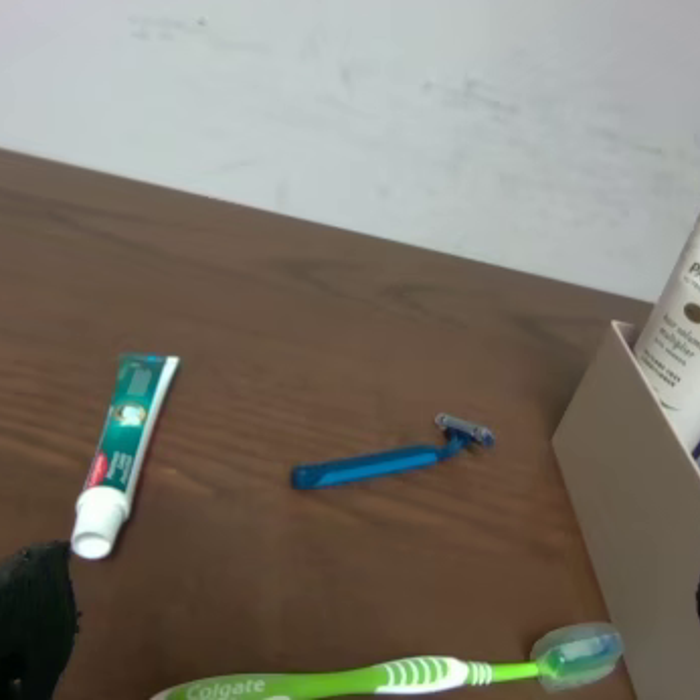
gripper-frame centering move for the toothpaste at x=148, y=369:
12 centimeters left; 10 centimeters down.
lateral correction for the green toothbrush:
Right.
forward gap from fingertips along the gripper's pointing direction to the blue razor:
22 centimeters.
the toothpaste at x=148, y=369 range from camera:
36 centimeters.
